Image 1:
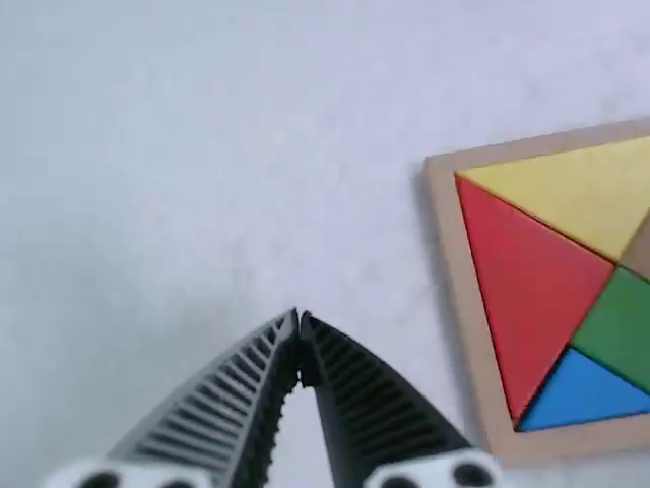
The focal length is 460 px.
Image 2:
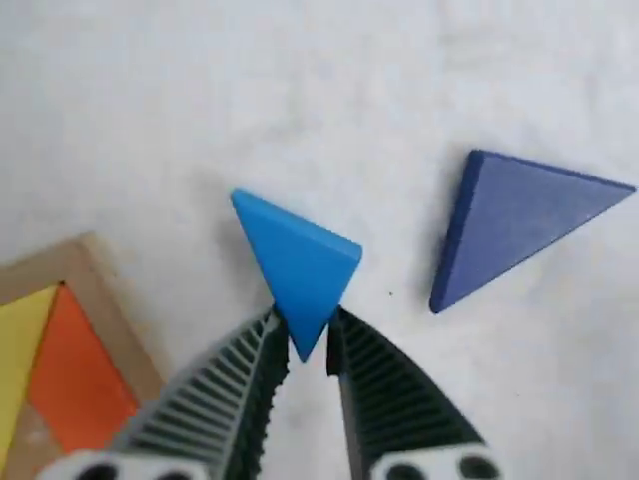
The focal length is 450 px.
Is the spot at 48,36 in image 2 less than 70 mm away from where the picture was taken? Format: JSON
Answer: {"result": false}
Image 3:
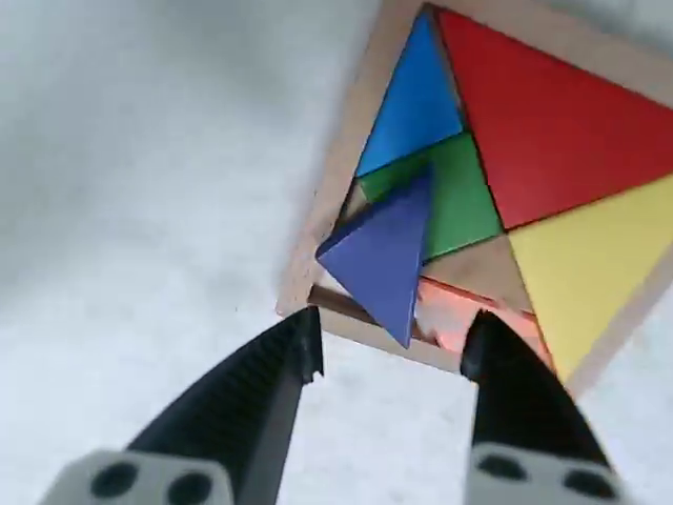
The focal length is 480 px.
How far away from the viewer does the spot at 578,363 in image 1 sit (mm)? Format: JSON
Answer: {"result_mm": 154}
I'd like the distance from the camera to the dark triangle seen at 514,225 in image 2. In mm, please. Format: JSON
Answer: {"result_mm": 121}
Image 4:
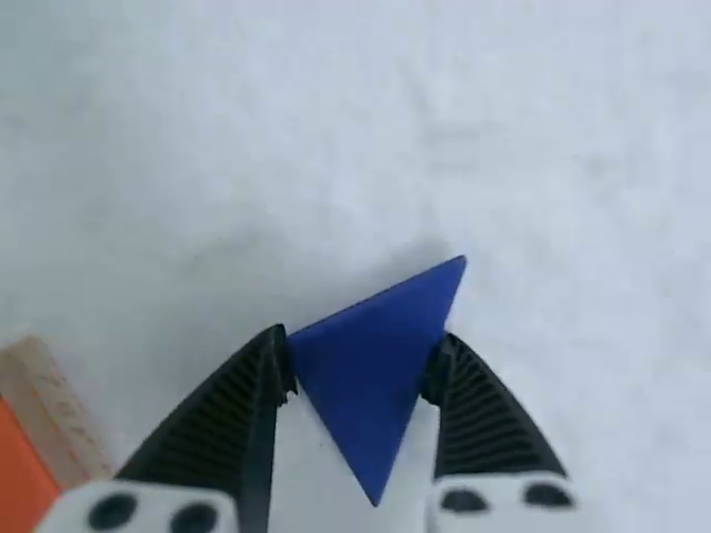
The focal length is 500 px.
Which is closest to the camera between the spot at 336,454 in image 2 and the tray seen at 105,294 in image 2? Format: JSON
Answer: {"result": "tray seen at 105,294 in image 2"}
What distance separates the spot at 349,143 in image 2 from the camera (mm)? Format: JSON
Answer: {"result_mm": 115}
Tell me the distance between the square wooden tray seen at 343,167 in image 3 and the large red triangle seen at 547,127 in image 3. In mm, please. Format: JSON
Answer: {"result_mm": 68}
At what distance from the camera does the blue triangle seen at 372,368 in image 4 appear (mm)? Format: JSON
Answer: {"result_mm": 127}
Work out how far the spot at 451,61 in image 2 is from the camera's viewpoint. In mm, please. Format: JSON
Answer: {"result_mm": 109}
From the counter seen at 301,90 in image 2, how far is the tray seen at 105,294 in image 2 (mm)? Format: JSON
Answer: {"result_mm": 75}
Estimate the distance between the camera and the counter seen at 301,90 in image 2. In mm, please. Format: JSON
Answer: {"result_mm": 111}
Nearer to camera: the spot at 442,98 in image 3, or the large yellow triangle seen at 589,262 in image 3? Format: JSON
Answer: {"result": "spot at 442,98 in image 3"}
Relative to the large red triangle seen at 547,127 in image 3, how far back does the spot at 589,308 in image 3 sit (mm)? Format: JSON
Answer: {"result_mm": 29}
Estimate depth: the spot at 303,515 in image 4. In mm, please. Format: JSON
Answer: {"result_mm": 156}
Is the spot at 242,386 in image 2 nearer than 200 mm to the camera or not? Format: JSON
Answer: {"result": true}
